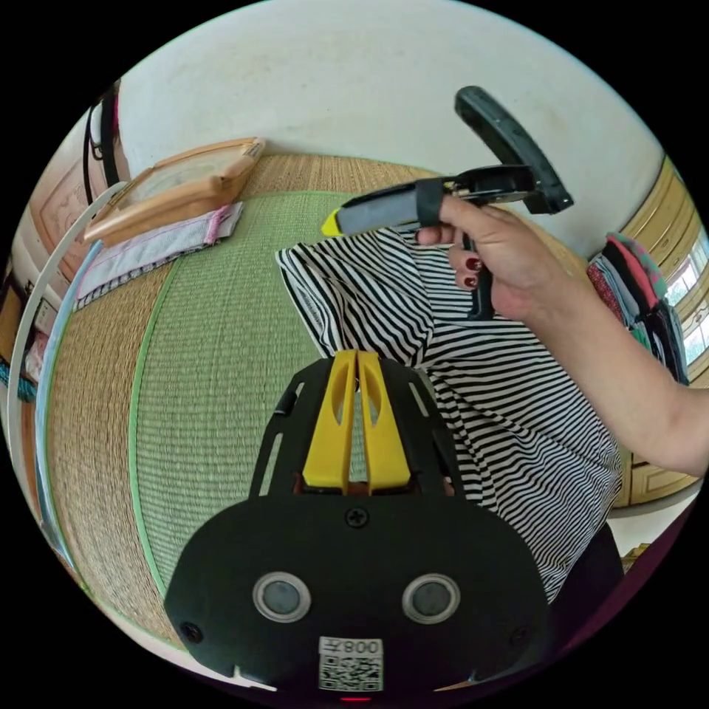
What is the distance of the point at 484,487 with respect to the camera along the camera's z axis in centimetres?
18.4

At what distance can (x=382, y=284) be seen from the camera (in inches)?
10.02

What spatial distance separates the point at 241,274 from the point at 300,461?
264 millimetres

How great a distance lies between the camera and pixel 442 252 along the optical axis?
12.40 inches

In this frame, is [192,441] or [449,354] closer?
[192,441]

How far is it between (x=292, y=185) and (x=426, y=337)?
43.2 cm

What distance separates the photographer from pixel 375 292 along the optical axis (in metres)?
0.249

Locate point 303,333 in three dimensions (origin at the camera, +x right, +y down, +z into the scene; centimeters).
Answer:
(-5.9, -3.1, 22.6)

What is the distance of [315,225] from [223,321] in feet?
0.712

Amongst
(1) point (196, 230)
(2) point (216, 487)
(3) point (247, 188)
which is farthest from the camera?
(3) point (247, 188)

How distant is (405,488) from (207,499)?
201 millimetres

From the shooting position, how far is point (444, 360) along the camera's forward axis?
243mm

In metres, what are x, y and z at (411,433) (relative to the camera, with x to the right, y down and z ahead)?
(0.021, 0.028, 0.076)

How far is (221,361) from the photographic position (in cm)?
19.5

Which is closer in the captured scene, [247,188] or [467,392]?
[467,392]

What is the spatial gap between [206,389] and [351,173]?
579 mm

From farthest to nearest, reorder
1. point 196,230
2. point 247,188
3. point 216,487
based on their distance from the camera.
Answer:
point 247,188 > point 196,230 > point 216,487

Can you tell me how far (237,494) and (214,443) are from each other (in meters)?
0.054

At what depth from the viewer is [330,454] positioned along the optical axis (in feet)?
0.226

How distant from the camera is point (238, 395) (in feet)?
0.614

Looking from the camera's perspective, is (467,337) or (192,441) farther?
(467,337)

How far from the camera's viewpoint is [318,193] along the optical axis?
0.339 m

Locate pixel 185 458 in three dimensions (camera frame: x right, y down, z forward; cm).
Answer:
(-17.0, 9.7, 15.1)
